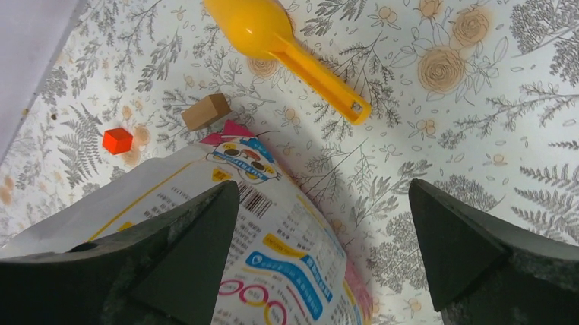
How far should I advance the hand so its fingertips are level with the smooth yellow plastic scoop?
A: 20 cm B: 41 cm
A
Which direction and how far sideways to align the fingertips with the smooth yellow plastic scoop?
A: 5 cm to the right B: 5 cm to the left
B
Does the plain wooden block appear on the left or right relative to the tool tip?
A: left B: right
A
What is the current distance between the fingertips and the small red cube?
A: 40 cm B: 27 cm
A
